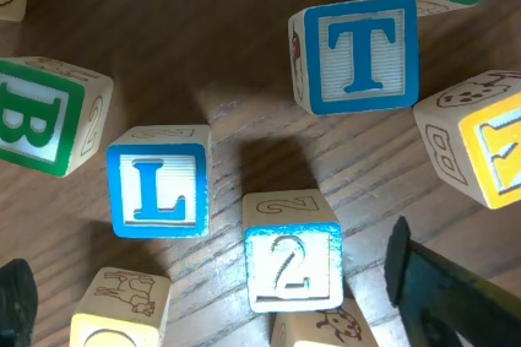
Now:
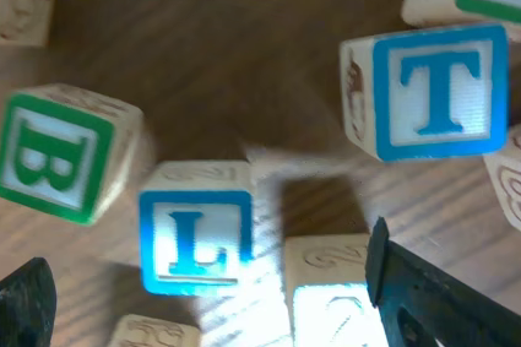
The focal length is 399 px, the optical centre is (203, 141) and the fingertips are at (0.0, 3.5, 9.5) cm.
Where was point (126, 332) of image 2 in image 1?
[102, 280]
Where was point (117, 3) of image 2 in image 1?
out of view
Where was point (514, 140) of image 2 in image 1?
[437, 101]
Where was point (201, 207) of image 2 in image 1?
[161, 158]
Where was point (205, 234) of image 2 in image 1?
[166, 184]
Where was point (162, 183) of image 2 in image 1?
[128, 139]
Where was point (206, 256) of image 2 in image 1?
[167, 203]
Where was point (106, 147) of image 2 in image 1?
[77, 107]
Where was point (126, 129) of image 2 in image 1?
[97, 93]
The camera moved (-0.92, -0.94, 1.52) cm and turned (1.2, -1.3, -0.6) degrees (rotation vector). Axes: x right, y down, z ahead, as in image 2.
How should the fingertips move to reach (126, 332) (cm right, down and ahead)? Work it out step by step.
Match in image 1: (102, 280)
Lens distortion: small
Corrected for the turn = (102, 280) rotated by (-1.2, 1.3, 0.6) degrees = (109, 288)
Parallax in y = 288 - 332 = -44 px
Pixels from centre = 288 - 141 = 147 px
Depth = (focal length * move down - pixels from centre * move ahead) / parallax = (399 * (-0.94) - 147 * 1.52) / (-44) = (-375.06 - 223.44) / (-44) = -598.5 / (-44) = 13.6 cm
Right of the camera = (x - centre x) * depth / focal length = (126 - 203) * 13.6 / 399 = -2.6 cm
Down from the camera = (y - centre y) * depth / focal length = (332 - 141) * 13.6 / 399 = 6.5 cm
Offset = (right, down, depth) - fingertips = (-2.6, 6.5, 13.6) - (0.0, 3.5, 9.5) = (-2.6, 3.0, 4.1) cm
Between the fingers? no
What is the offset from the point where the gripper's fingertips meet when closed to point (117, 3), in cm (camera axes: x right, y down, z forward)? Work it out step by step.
Match in image 1: out of view, so can't triangulate
Estimated depth ≈ 12.5 cm
Right of the camera = (x - centre x) * depth / focal length = (117 - 203) * 12.5 / 399 = -2.7 cm
Down from the camera = (y - centre y) * depth / focal length = (3 - 141) * 12.5 / 399 = -4.3 cm
Offset = (right, down, depth) - fingertips = (-2.7, -4.3, 12.5) - (0.0, 3.5, 9.5) = (-2.7, -7.8, 3.0) cm
Between the fingers? no
